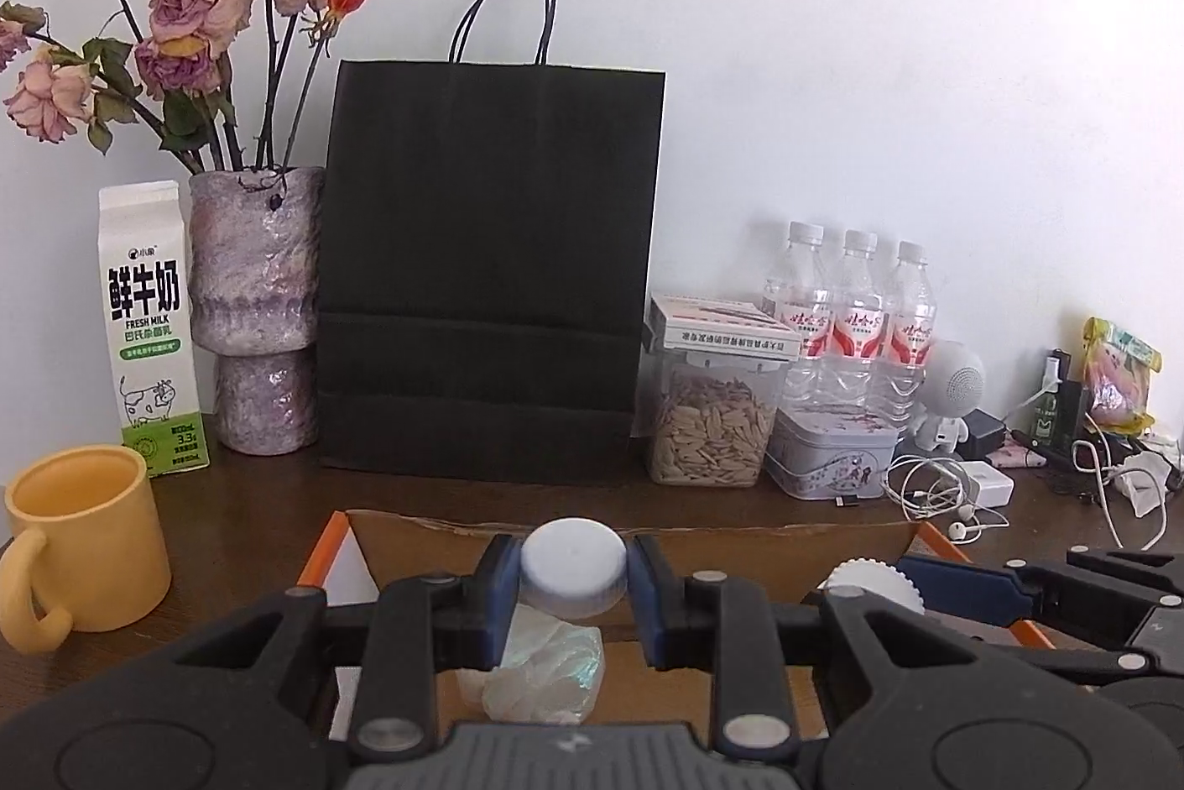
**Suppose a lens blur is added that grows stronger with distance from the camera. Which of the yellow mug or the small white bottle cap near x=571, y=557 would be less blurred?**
the small white bottle cap

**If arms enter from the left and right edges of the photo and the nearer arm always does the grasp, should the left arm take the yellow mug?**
yes

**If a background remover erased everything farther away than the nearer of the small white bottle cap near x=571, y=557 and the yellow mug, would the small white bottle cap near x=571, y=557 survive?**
yes

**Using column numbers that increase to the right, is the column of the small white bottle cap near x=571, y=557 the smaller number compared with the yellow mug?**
no

